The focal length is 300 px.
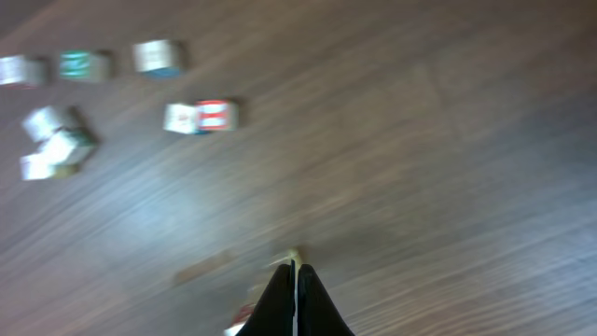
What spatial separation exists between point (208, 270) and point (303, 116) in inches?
8.57

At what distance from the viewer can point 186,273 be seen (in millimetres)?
372

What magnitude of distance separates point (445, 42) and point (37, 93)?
49.9 centimetres

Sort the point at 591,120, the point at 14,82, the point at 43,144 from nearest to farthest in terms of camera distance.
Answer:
1. the point at 591,120
2. the point at 14,82
3. the point at 43,144

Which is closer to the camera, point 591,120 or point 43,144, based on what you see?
point 591,120

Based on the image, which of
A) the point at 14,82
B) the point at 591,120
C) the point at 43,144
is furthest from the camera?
the point at 43,144

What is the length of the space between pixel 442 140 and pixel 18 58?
19.64 inches

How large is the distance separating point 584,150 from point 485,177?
0.321 feet

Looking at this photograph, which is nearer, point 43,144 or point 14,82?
point 14,82

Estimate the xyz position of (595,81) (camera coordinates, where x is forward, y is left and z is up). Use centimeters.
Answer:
(30.2, -30.1, 8.6)

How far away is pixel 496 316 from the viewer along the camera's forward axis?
12.87 inches

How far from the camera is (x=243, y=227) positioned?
1.176 feet

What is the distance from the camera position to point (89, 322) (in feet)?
1.293

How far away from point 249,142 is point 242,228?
0.102 m

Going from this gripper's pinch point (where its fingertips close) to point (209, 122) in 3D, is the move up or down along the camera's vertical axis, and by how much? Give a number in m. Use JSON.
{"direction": "up", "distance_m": 0.083}

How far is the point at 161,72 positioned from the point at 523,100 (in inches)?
15.48

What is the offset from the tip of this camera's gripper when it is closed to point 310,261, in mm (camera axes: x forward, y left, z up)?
(256, -17, -75)

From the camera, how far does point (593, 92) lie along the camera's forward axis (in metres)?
0.302

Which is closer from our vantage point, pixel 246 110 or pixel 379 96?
pixel 379 96

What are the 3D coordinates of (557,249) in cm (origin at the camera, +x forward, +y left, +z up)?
(31.5, -27.5, -8.7)

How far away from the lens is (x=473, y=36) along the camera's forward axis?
31.4 cm

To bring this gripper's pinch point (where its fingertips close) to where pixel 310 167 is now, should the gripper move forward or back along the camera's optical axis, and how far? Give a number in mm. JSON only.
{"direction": "forward", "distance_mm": 250}

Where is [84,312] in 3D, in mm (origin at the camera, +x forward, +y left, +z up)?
(394, 278, -191)

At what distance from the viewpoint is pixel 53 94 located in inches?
15.15

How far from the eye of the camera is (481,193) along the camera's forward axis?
32.2 cm

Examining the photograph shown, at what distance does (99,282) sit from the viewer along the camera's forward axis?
38.9cm

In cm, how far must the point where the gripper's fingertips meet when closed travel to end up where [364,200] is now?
25.5
